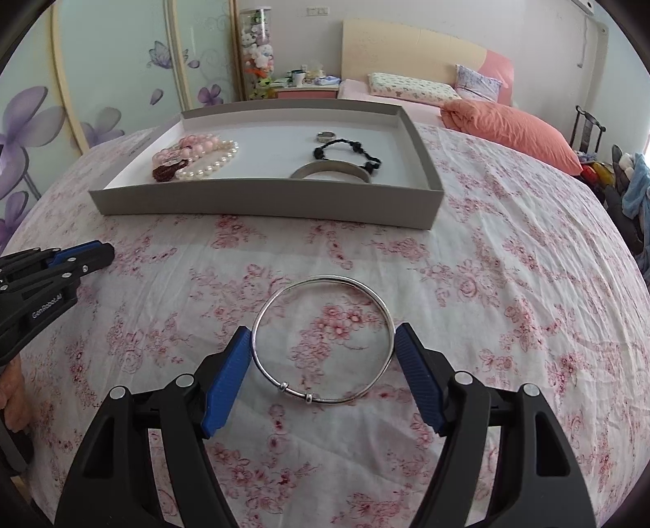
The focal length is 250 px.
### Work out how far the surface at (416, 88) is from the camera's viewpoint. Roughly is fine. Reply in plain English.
Along the camera's viewing axis, the surface at (416, 88) is 133 centimetres out.

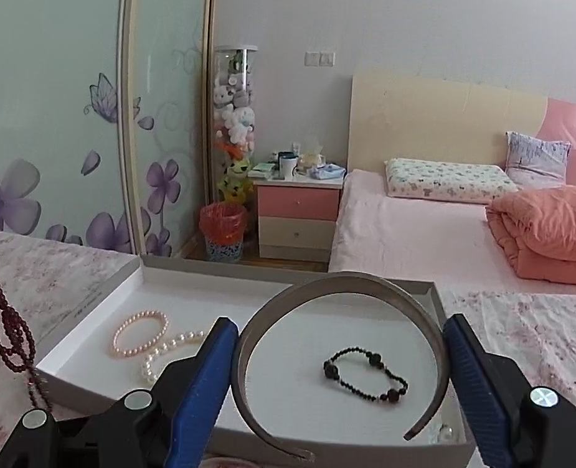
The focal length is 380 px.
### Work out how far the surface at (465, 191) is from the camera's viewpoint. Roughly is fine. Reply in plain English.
Along the camera's viewing axis, the surface at (465, 191) is 167 centimetres out.

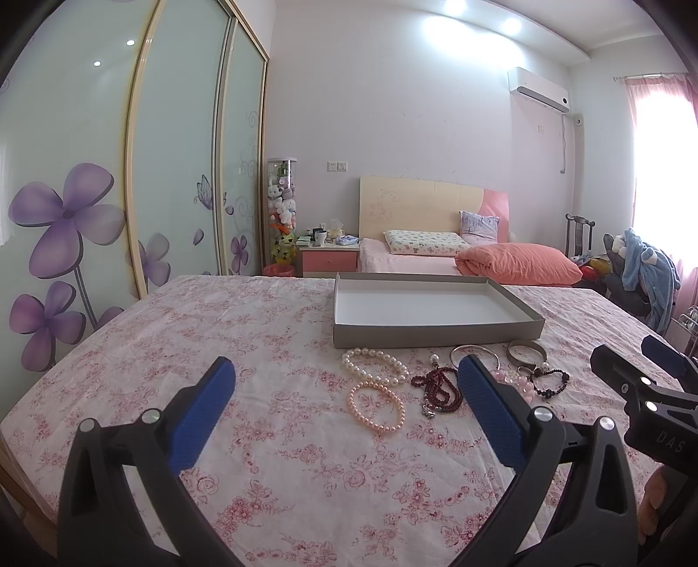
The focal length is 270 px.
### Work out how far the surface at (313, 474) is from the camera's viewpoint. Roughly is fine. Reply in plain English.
Along the camera's viewing axis, the surface at (313, 474) is 17 centimetres out.

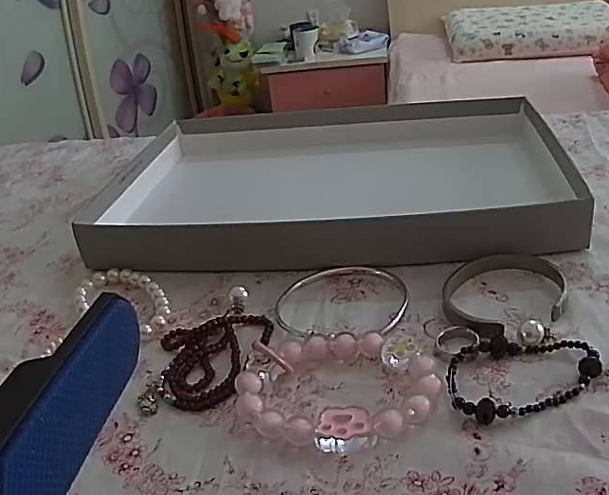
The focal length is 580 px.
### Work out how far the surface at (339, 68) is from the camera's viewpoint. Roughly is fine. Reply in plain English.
Along the camera's viewing axis, the surface at (339, 68) is 205 centimetres out.

